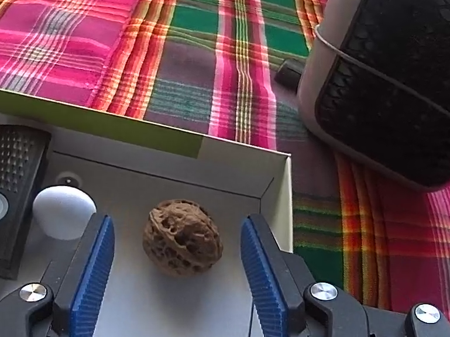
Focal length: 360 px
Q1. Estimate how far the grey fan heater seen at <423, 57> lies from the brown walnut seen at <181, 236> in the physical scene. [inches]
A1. I get 5.1 inches.

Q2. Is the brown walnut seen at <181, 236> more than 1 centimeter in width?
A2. Yes.

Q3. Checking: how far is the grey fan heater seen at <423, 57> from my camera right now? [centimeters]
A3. The grey fan heater seen at <423, 57> sits about 13.1 centimeters away.

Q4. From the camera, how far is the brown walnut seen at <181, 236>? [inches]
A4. That's 4.9 inches.

